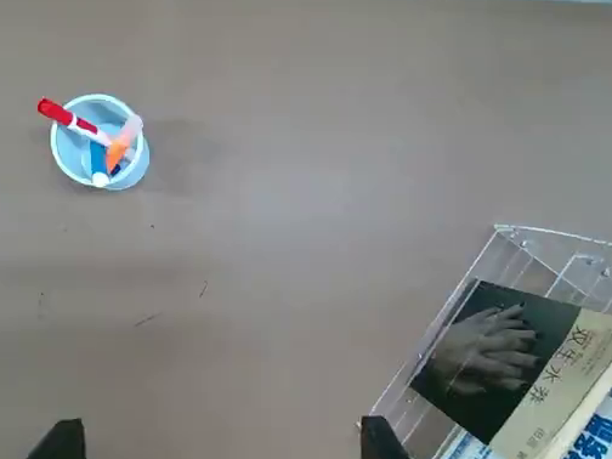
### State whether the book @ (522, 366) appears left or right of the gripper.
right

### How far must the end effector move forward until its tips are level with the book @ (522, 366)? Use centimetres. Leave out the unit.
30.6

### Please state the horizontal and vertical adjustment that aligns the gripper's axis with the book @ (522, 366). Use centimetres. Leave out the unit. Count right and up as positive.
[27.8, -9.2]

